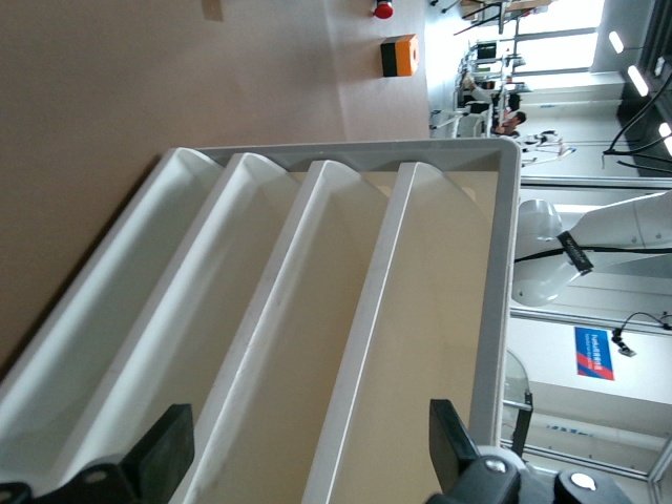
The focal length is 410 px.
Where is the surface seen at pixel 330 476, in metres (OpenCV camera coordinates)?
(-0.004, 0.097, 0.179)

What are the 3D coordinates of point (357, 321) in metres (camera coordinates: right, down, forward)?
(0.010, 0.034, 0.215)

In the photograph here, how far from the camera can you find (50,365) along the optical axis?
0.847ft

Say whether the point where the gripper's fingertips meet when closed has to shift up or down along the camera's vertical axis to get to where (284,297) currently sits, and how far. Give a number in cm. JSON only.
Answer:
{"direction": "up", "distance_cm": 3.8}

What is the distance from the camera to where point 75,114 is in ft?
0.916

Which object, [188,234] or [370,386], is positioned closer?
[370,386]

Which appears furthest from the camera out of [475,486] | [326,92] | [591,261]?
[591,261]

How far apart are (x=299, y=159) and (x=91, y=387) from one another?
0.716ft

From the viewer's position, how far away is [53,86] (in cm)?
26.5

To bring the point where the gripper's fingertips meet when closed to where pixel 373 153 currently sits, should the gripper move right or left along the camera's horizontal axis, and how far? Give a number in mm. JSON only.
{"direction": "right", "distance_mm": 35}

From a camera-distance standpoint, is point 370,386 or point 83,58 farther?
point 83,58

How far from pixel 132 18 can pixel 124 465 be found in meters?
0.333

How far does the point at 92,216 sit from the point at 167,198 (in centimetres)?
5.6

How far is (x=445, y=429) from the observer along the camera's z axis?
12.7 cm

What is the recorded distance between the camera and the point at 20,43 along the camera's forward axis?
0.808 feet

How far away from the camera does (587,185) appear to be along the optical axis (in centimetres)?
132.5

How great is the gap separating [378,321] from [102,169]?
0.235 meters

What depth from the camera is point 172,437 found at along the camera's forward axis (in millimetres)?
132

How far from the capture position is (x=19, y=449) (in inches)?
9.49

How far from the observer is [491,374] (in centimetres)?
19.1

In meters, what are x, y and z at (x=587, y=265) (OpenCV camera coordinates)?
(0.452, 0.015, 0.735)

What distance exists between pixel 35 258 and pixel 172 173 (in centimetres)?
11.8

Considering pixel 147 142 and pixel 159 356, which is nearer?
pixel 159 356

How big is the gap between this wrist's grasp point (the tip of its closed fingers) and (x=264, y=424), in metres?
0.071

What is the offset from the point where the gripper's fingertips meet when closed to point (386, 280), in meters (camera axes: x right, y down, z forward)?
(0.037, -0.049, 0.061)

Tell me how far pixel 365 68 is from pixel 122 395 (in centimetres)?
74.7

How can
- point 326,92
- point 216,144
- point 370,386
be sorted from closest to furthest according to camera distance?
point 370,386
point 216,144
point 326,92
